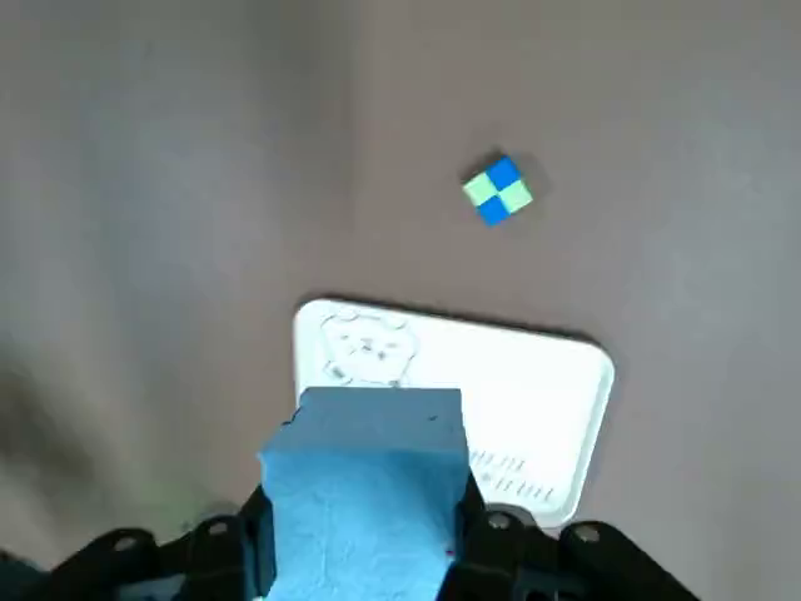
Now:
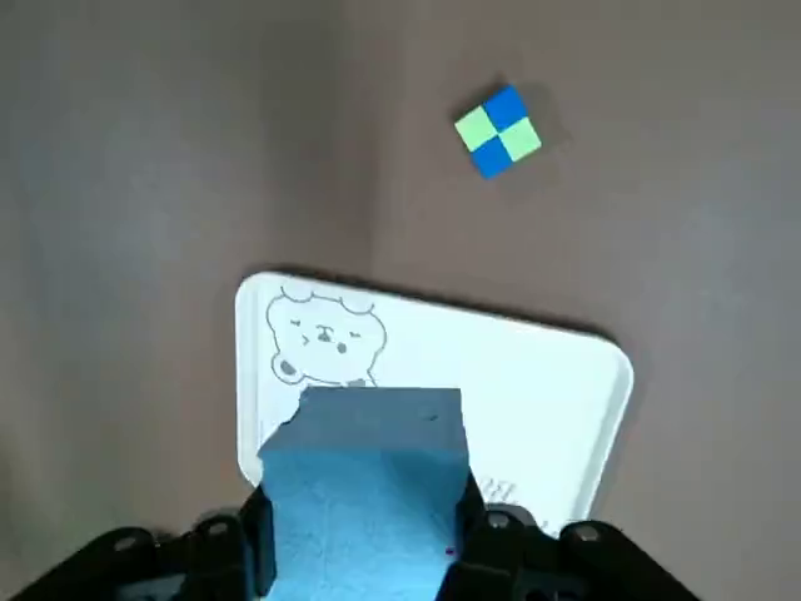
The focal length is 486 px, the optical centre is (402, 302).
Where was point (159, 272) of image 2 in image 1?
[232, 299]
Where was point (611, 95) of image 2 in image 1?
[585, 160]
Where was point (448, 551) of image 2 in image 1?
moved
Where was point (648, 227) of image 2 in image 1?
[620, 257]
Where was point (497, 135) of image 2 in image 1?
[497, 194]
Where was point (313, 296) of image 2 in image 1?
[358, 316]
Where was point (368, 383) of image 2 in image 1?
[402, 383]
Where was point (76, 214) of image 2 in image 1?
[165, 256]
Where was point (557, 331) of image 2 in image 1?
[552, 339]
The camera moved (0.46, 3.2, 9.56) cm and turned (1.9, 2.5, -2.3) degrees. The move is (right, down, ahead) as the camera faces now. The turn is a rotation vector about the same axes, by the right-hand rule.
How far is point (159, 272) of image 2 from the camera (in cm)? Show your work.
Same point in image 1: (232, 299)
Lens distortion: small
With the camera's turn undone = (232, 299) rotated by (-1.9, -2.5, 2.3) degrees = (208, 308)
Parallax in x = 208 - 159 = 49 px
Pixels from centre = 208 - 402 = -194 px
Depth = (focal length · move right - pixels from centre · move ahead) / parallax = (486 · 0.46 - (-194) · 9.56) / 49 = (223.56 - (-1854.64)) / 49 = 2078.2 / 49 = 42.4 cm
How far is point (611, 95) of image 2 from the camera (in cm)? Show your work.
Same point in image 1: (585, 160)
Lens distortion: small
With the camera's turn undone = (585, 160) rotated by (-1.9, -2.5, 2.3) degrees = (565, 186)
Parallax in y = 186 - 95 = 91 px
Pixels from centre = 186 - 302 = -116 px
Depth = (focal length · move down - pixels from centre · move ahead) / parallax = (486 · 3.2 - (-116) · 9.56) / 91 = (1555.2 - (-1108.96)) / 91 = 2664.16 / 91 = 29.3 cm
